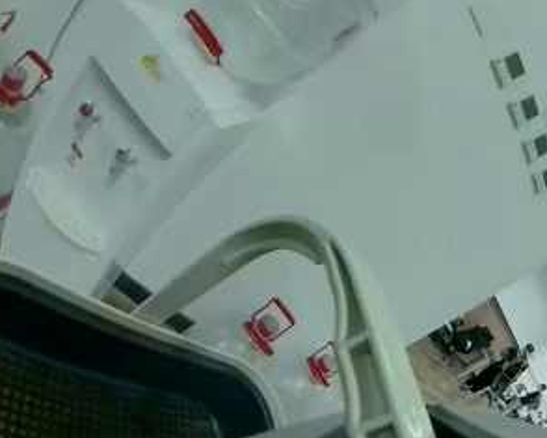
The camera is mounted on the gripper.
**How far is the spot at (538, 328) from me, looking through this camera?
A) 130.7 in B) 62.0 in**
A

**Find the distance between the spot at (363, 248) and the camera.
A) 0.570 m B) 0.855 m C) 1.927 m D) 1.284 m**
B

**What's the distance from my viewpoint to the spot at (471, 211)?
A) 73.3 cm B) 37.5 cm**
A

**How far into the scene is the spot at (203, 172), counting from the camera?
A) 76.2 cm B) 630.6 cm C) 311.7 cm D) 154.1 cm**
A

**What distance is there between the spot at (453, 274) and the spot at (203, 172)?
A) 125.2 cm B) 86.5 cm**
B

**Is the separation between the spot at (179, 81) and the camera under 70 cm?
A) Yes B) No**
A

